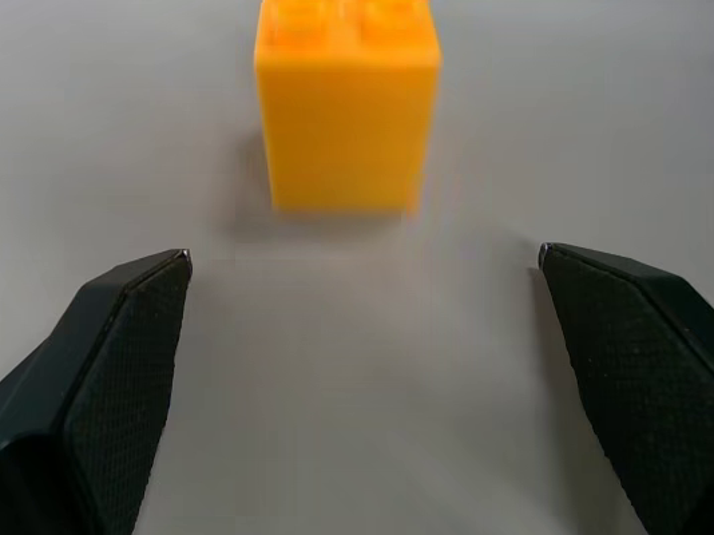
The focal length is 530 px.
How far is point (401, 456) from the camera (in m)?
0.084
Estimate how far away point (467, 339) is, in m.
0.098
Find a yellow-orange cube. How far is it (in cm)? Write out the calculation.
Pixel: (348, 103)
Opposite edges: (257, 82), (436, 82)
Size in pixels = 436 - 257 = 179 px
Physical size ≈ 3.1 cm
Depth = focal length * physical size / size in pixels = 530 * 3.1 / 179 = 9.2 cm
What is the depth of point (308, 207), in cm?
11.5
